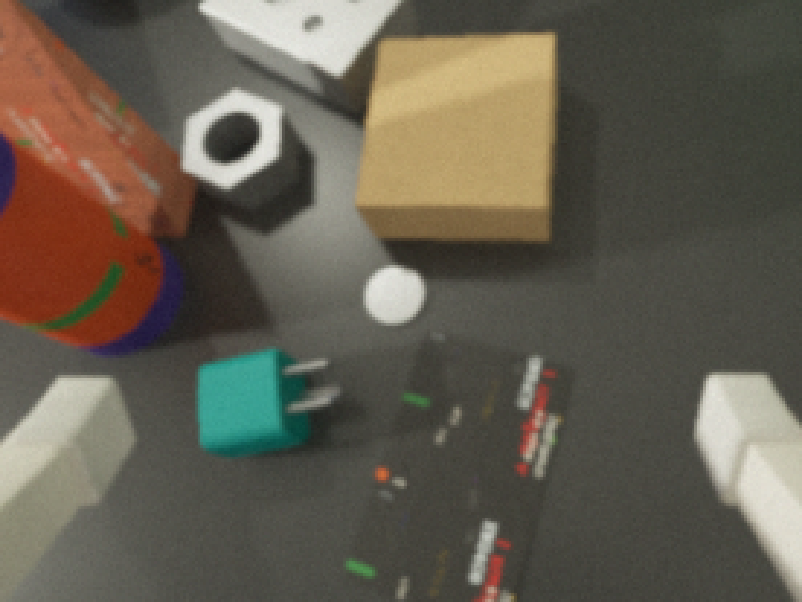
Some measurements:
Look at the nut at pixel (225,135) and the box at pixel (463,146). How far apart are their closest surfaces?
3.7 centimetres.

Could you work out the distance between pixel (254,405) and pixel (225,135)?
12.0 centimetres.

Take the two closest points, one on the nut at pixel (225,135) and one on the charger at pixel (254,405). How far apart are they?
6.7 centimetres.

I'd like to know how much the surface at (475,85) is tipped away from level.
0°.

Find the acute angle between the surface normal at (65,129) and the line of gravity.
76°.

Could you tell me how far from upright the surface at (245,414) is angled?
88°.

